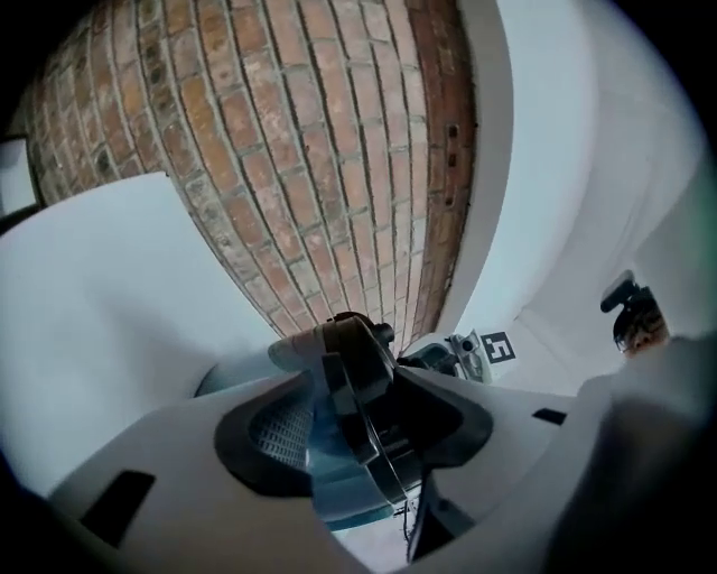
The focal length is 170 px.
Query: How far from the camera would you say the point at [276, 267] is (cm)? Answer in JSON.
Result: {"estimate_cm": 36.5}
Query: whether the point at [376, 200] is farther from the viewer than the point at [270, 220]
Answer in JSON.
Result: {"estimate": true}
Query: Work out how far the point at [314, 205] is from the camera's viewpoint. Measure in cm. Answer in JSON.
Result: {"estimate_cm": 31.6}
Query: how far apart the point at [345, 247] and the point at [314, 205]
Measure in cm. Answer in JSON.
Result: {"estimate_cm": 12.4}
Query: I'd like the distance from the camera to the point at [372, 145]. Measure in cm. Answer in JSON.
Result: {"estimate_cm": 27.8}
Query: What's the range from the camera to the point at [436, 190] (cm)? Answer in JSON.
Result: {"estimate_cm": 38.7}
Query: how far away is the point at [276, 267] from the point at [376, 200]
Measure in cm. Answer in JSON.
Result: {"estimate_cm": 27.4}
